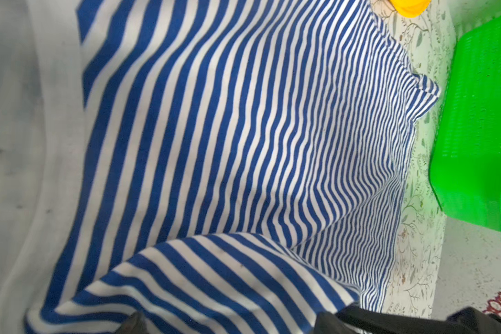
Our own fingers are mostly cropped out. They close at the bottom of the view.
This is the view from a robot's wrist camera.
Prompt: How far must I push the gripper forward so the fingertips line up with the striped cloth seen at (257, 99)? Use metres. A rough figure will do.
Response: 0.09 m

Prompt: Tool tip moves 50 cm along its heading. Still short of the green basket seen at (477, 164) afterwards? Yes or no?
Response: no

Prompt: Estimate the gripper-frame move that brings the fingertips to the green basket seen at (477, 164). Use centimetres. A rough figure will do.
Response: 35 cm right, 3 cm down, 26 cm forward

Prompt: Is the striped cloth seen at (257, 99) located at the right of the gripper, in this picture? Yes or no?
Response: yes

